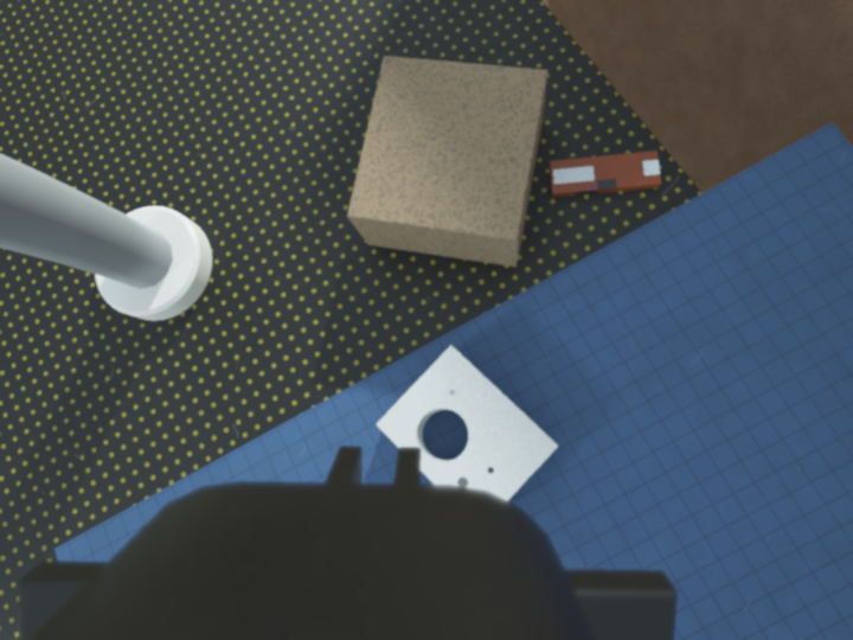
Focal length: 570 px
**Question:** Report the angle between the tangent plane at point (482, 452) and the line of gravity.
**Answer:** 90 degrees

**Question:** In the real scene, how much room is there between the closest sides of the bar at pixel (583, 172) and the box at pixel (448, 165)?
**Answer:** 1 centimetre

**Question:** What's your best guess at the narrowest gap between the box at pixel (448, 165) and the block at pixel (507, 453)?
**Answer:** 7 centimetres

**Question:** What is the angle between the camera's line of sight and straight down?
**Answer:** 14 degrees

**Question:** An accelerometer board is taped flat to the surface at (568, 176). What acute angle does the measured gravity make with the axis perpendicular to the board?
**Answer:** 0 degrees

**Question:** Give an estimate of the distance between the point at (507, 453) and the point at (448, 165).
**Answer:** 19 centimetres

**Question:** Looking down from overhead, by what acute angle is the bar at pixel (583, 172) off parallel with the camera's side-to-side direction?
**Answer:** 2 degrees

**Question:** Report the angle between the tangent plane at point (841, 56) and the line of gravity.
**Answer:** 0 degrees

